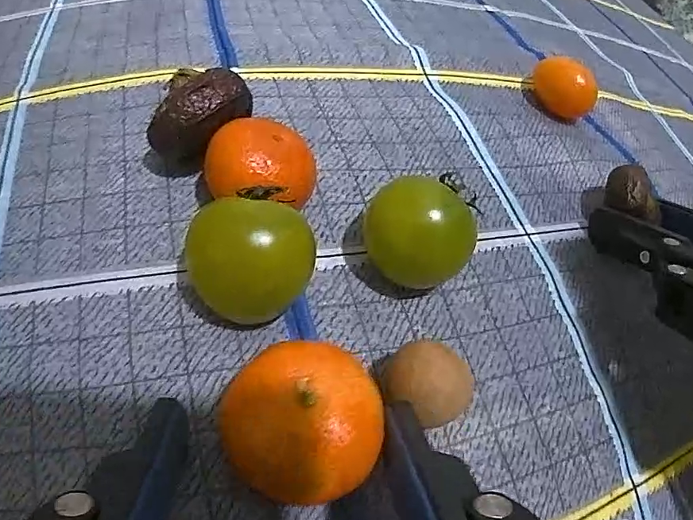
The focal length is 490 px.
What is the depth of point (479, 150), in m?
0.21
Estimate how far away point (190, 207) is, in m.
0.17
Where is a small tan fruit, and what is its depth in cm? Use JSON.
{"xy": [427, 374], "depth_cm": 12.1}
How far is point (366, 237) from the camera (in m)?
0.15
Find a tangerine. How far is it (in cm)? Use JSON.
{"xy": [303, 413], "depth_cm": 10.1}
